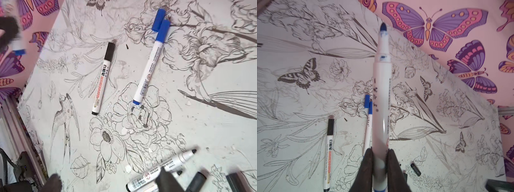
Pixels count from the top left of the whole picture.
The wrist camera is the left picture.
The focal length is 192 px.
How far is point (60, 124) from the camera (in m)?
0.451
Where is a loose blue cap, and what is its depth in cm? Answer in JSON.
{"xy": [158, 17], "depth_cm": 31.5}
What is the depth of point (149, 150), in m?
0.301
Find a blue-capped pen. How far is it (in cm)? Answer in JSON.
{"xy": [150, 66], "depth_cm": 31.0}
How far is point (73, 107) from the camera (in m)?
0.430
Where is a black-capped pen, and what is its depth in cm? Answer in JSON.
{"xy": [103, 78], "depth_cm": 37.2}
